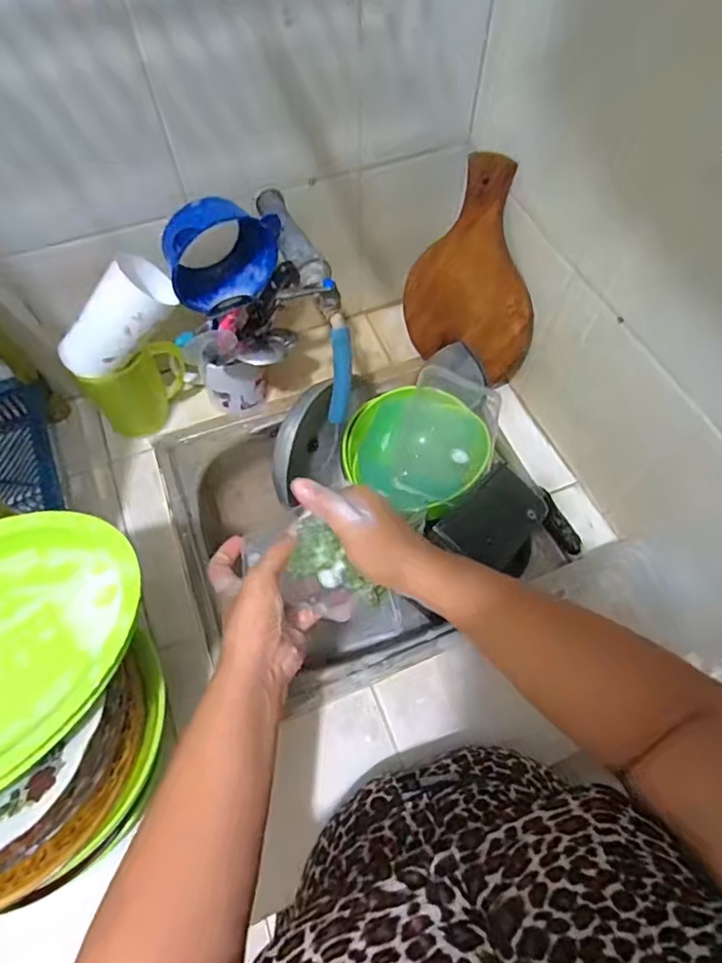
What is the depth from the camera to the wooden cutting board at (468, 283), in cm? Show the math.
Edge pixels: (472, 152), (500, 384)
Physical span parallel to the image plane ≈ 28.8 cm
Apparent span = sqrt((500 - 472)^2 + (384 - 152)^2) = 234 px
Focal length ≈ 530 px
Distance from the camera = focal length * physical span / apparent span = 530 * 28.8 / 234 = 65.2 cm
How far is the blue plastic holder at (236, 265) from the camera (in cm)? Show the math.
Edge pixels: (162, 252), (279, 252)
Physical span parallel to the image plane ≈ 12.4 cm
Apparent span = 279 - 162 = 117 px
Distance from the camera = focal length * physical span / apparent span = 530 * 12.4 / 117 = 56.2 cm
